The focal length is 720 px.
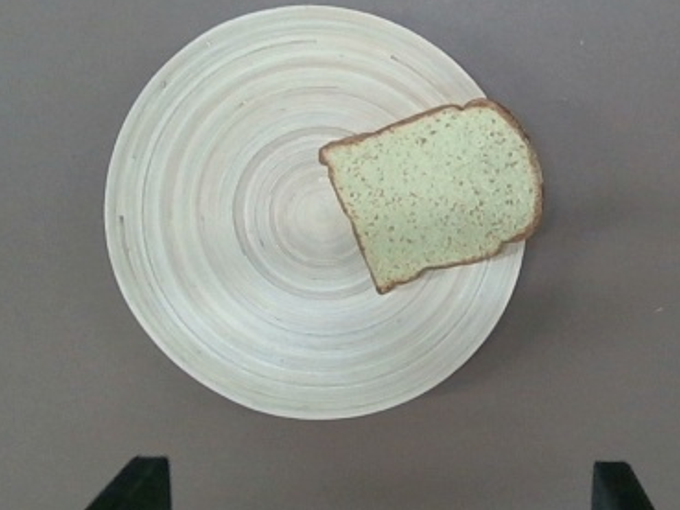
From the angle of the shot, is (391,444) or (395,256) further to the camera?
(391,444)

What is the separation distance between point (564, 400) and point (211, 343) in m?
0.278

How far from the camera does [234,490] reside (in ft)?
2.030

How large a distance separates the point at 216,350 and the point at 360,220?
0.493 feet

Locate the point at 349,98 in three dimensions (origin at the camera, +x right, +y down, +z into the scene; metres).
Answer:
(0.007, -0.111, 0.500)

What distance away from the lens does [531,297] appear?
0.544 metres

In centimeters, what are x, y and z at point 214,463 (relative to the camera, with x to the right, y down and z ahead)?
(-10.0, 17.0, 61.5)

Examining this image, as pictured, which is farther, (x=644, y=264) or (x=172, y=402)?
(x=172, y=402)

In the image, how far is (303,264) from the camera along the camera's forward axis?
1.789 ft

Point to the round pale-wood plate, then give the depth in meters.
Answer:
[231,289], 0.550 meters

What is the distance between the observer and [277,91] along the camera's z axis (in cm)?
50.4

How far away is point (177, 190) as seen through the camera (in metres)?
0.530

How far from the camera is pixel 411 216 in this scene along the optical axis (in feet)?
1.633

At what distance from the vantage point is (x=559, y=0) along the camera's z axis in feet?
1.588

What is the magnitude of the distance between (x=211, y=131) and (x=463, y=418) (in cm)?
29.6

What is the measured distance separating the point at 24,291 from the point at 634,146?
48.4cm

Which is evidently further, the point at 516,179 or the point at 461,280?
the point at 461,280

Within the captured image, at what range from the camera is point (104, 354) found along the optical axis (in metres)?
0.603
